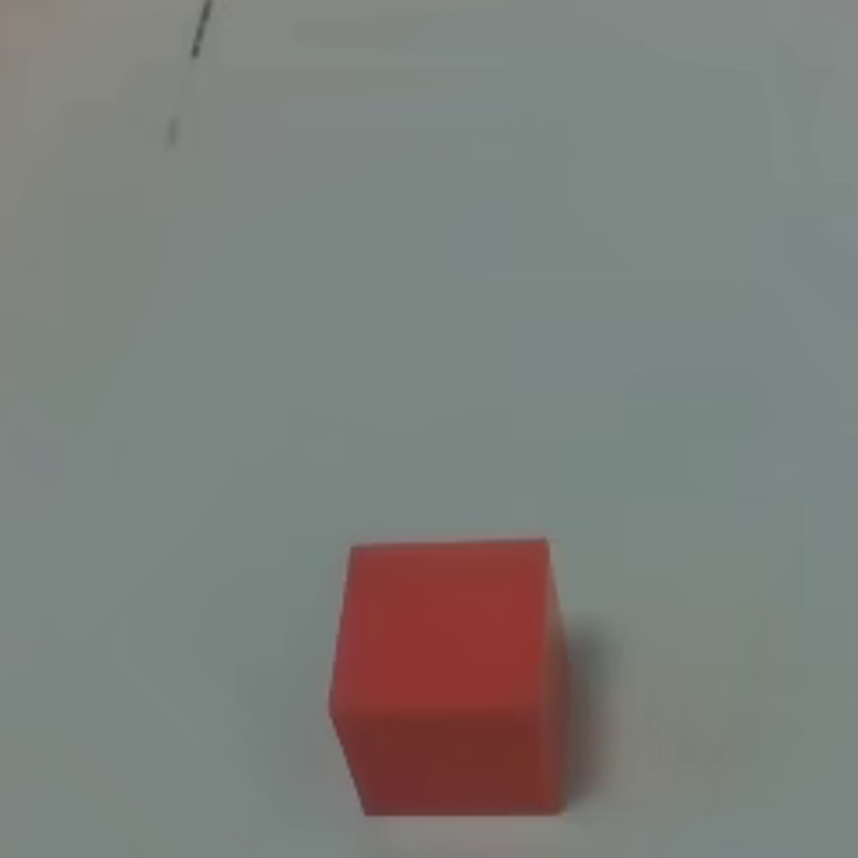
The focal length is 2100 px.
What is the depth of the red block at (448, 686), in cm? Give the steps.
Actual size ≈ 5.4 cm
Opposite edges: (448, 544), (448, 814)
Apparent size = 814 - 544 = 270 px
Distance from the camera = focal length * actual size / apparent size = 2100 * 5.4 / 270 = 42.0 cm
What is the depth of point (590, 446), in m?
0.482
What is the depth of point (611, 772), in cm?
42.5
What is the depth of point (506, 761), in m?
0.404
